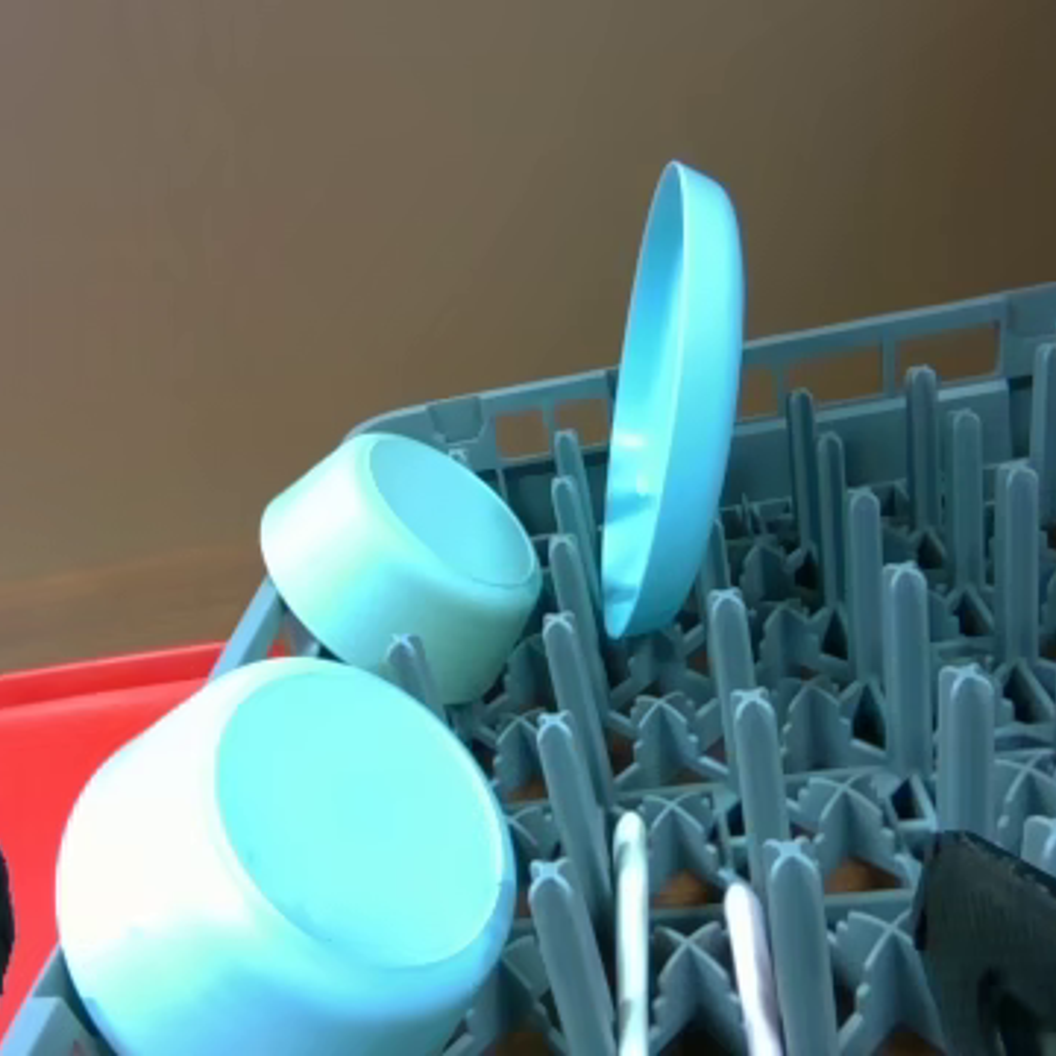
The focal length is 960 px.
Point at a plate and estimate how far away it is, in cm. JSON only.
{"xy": [673, 397], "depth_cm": 29.1}
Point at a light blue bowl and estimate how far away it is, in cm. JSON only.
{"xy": [297, 849], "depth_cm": 21.1}
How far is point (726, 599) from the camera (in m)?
0.29
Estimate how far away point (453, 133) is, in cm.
53.9
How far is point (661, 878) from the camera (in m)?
0.29
